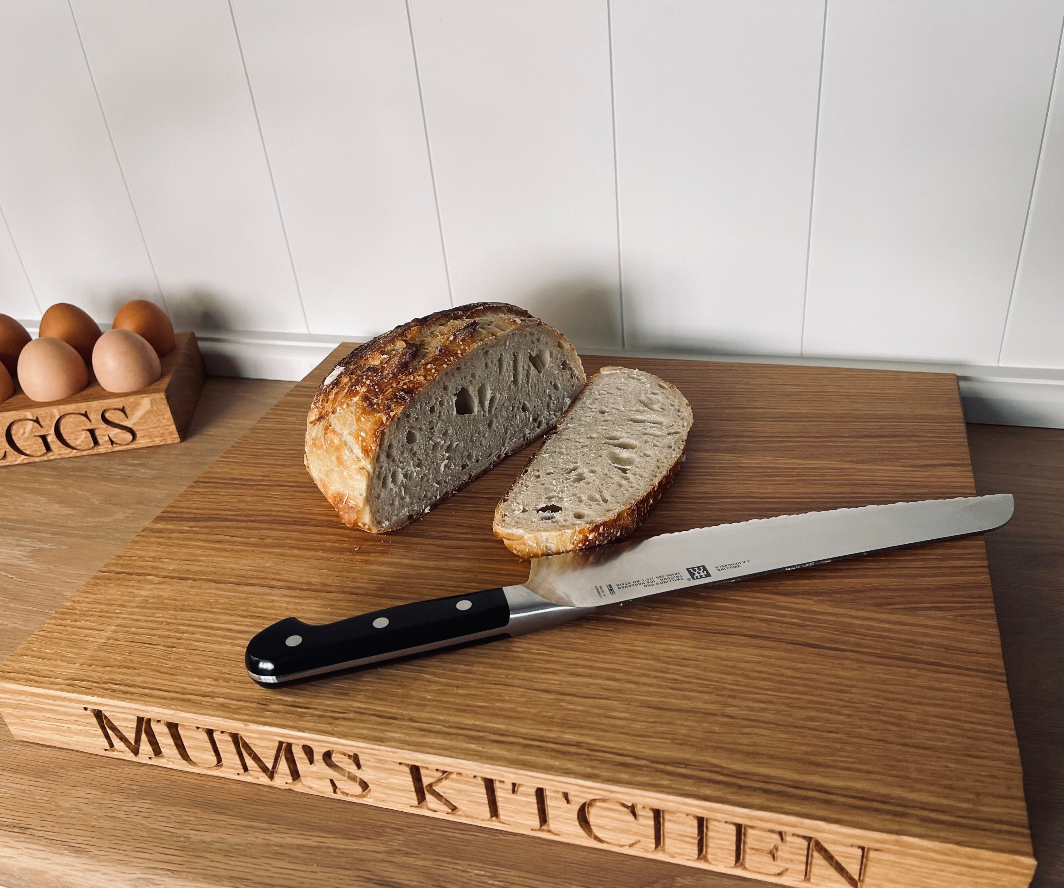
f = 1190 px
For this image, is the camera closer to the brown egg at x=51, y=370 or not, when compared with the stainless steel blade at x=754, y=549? No
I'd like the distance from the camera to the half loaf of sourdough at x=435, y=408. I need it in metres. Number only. 0.613
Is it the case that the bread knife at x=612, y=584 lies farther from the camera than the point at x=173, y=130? No
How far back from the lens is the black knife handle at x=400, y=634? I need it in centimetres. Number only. 51.5
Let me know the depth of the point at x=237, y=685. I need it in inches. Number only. 20.6
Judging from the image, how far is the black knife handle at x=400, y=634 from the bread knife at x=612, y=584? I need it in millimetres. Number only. 98
